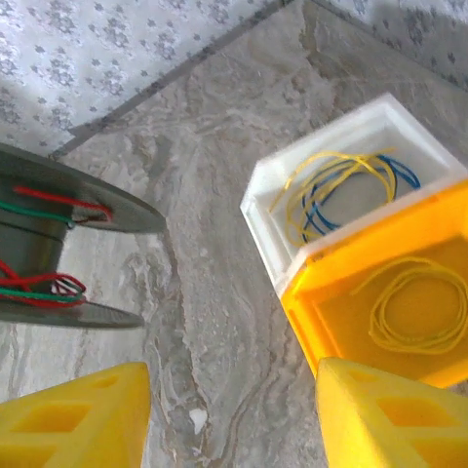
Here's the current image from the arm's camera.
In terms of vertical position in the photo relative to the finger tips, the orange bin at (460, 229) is further up.
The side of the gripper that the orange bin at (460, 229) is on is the right.
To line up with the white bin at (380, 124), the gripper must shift right.
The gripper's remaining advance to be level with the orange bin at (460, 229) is 23 centimetres.
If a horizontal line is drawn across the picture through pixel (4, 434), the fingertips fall above it.
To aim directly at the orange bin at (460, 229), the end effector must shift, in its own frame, down.
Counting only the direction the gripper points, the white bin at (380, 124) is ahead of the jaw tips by 31 centimetres.
